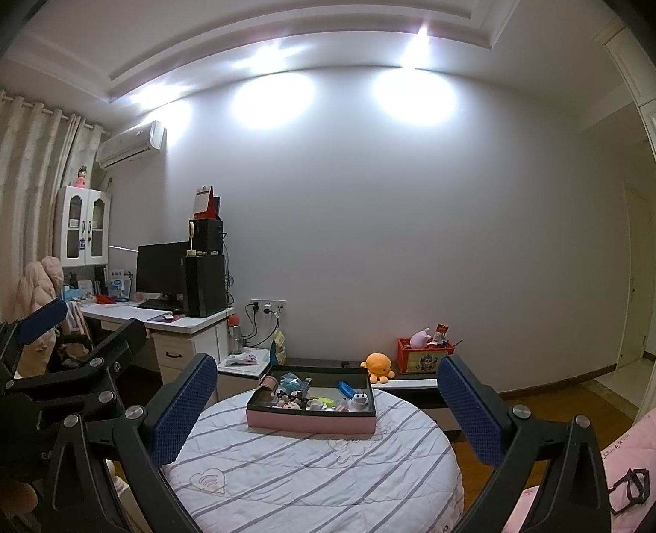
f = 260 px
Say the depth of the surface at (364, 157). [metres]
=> 1.59
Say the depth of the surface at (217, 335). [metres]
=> 1.43
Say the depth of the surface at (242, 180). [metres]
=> 1.67
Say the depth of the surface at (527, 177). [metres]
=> 1.47
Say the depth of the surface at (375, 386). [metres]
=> 1.26
